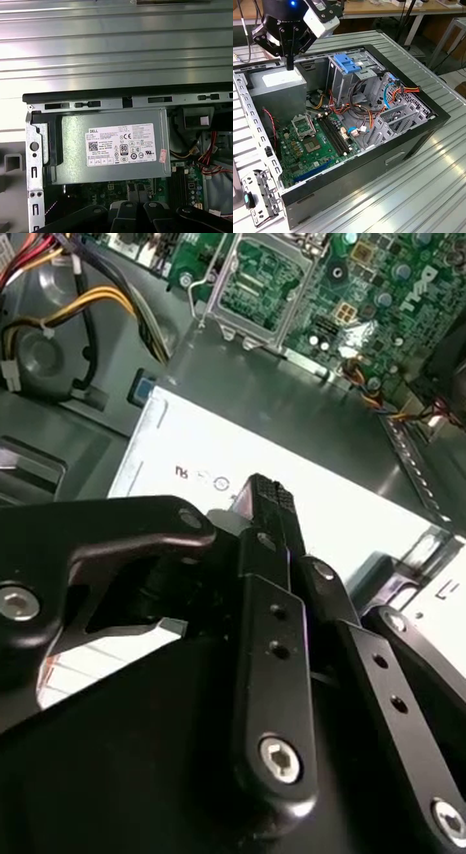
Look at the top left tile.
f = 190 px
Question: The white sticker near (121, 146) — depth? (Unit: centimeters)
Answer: 21.5 cm.

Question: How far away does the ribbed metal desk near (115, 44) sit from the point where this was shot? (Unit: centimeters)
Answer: 38.7 cm.

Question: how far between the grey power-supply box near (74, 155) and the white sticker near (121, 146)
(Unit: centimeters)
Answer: 5.3 cm.

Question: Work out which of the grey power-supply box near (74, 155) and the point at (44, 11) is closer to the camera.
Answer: The grey power-supply box near (74, 155).

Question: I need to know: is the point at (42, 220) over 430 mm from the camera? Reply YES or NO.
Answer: NO.

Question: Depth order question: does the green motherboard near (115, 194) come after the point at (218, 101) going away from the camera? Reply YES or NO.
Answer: YES.

